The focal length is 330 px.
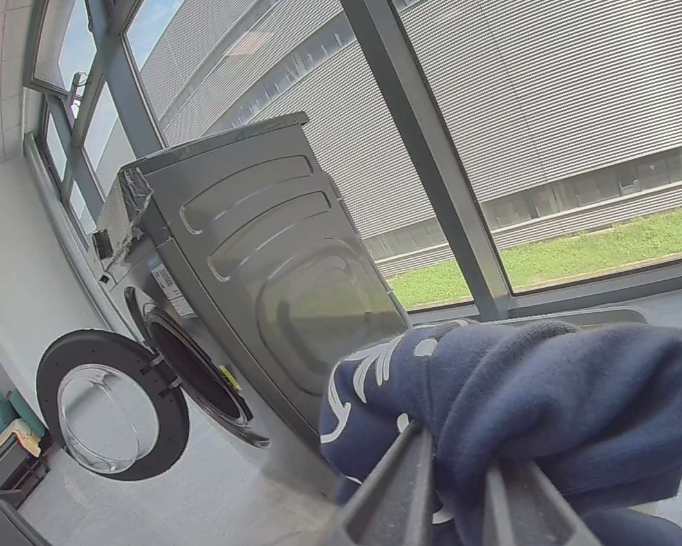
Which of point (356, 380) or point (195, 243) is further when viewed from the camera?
point (195, 243)

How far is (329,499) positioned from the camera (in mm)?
802

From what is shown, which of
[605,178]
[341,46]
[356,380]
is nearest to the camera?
[356,380]

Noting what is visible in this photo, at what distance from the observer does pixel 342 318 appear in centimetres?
69.5

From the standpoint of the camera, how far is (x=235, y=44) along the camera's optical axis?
1216 millimetres

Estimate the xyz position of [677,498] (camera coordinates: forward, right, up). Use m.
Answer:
(0.315, 0.525, -0.419)

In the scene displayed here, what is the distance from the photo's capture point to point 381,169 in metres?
1.102

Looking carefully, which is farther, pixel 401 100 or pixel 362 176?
pixel 362 176

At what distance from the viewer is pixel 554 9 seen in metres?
0.561

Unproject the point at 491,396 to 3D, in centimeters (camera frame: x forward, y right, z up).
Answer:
(6.9, 3.3, -2.9)

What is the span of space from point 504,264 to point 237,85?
4.207 ft

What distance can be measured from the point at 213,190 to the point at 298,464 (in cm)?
56.2

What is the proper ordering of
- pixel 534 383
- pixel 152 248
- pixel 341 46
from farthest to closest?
pixel 341 46 > pixel 152 248 > pixel 534 383

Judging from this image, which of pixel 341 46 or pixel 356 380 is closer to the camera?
pixel 356 380

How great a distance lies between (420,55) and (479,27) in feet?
0.618

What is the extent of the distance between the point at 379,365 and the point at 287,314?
20.54 inches

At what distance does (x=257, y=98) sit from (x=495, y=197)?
100.8 centimetres

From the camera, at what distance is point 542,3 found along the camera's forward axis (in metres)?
0.569

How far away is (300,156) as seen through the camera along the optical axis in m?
0.685

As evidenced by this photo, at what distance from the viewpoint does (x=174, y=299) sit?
0.531m

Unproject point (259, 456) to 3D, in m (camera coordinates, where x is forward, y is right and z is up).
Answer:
(0.878, -0.241, -0.488)

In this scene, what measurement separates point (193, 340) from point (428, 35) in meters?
0.943

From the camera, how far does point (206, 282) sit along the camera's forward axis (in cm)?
51.9
